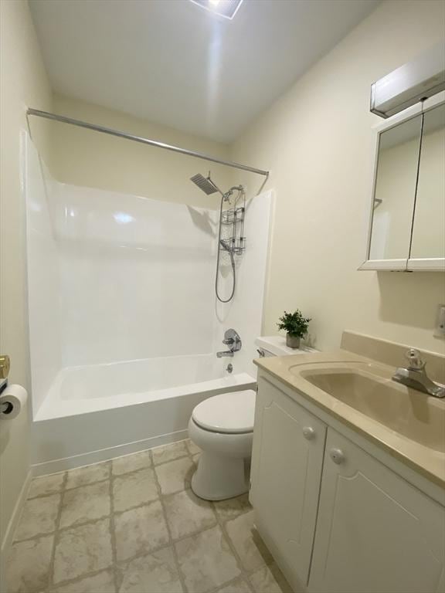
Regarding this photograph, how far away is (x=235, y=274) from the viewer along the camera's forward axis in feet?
7.97

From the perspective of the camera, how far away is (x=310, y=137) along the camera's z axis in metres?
1.58

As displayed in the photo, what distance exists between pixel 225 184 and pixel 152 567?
286 cm

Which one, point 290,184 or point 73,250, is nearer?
point 290,184

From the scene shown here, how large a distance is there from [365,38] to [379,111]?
475 millimetres

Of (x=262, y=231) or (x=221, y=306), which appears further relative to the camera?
(x=221, y=306)

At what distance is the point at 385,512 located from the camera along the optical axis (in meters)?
0.59

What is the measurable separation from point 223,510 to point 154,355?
149cm

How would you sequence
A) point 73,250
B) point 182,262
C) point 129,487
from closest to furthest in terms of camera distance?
point 129,487 < point 73,250 < point 182,262

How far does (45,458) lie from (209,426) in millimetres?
1060

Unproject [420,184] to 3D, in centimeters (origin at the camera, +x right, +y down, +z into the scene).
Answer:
(83, -47, 104)

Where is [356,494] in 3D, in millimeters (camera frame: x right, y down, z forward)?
(359, 531, 663)

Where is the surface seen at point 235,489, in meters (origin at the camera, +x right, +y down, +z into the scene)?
(0.07, 1.09, 1.40)

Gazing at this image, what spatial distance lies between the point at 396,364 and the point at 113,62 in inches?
95.4

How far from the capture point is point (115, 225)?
2273 mm

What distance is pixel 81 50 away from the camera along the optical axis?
1544 mm

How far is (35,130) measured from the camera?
1.51 metres

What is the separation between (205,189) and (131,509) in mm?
2372

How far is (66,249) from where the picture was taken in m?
2.14

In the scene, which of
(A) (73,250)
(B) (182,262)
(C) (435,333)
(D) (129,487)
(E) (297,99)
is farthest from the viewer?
(B) (182,262)

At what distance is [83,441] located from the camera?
155 cm

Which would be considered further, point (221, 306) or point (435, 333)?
point (221, 306)

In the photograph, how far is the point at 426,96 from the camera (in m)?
0.99
